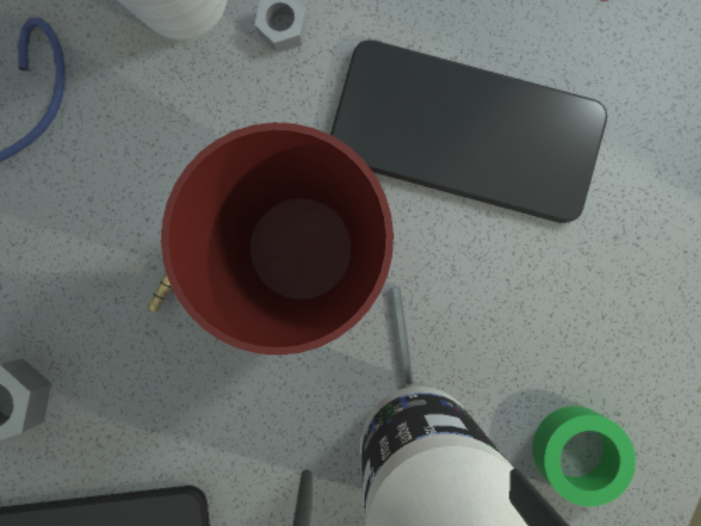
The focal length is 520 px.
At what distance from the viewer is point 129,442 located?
0.298 meters

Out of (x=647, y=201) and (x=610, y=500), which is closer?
(x=610, y=500)

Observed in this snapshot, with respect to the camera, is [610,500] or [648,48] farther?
[648,48]

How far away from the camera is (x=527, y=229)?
30.0 centimetres

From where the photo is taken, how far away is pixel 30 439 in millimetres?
298

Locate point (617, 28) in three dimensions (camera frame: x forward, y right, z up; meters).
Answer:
(0.301, 0.154, 0.135)

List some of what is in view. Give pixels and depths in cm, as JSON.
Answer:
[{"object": "bottle", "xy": [432, 469], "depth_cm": 19.0}, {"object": "nut", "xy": [278, 9], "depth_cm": 29.5}, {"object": "phone", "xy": [470, 131], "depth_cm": 29.2}, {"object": "cup", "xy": [276, 239], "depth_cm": 29.6}]

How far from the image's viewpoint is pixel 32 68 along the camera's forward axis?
30.1 cm

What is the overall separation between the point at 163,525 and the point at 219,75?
10.07 inches

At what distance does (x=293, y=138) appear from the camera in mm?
208

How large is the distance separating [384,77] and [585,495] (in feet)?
0.825

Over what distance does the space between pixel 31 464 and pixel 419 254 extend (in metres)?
0.253

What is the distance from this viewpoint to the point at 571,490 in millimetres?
279

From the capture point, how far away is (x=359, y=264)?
0.839ft

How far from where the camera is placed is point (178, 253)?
20.8 centimetres

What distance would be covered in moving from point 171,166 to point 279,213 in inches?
2.72

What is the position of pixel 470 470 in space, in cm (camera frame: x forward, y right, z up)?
(18.9, 4.3, -7.5)
